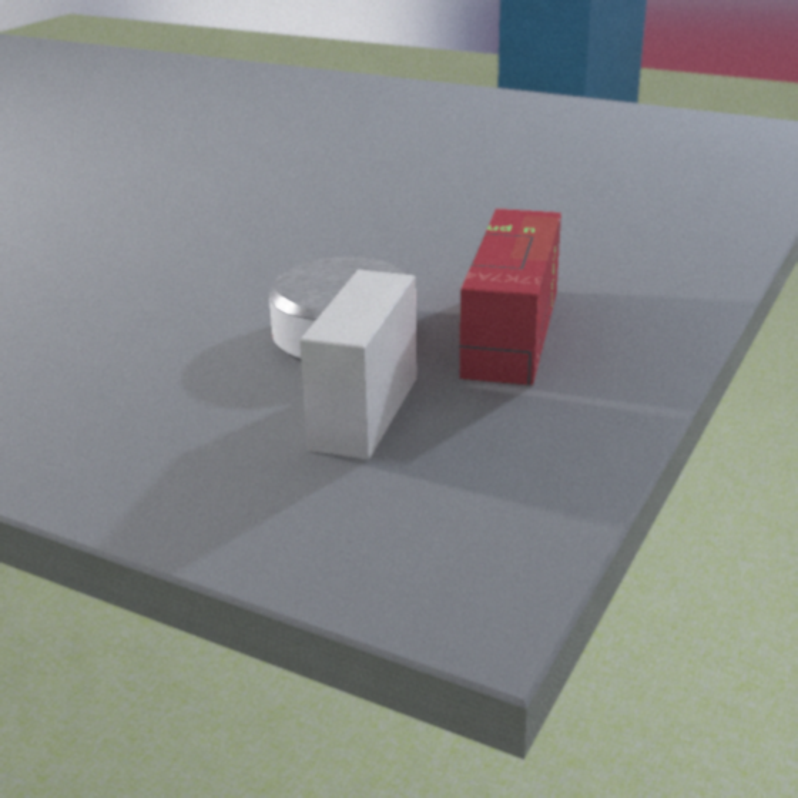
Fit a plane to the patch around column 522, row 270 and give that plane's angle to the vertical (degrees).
90
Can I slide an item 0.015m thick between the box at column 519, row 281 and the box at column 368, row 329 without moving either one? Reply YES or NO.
YES.
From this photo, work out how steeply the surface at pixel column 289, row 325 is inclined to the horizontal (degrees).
90
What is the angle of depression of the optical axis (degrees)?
30
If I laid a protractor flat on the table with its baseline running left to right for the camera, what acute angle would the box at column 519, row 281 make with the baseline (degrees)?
77
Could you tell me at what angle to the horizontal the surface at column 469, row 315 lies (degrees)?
90
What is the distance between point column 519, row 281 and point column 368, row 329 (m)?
0.106
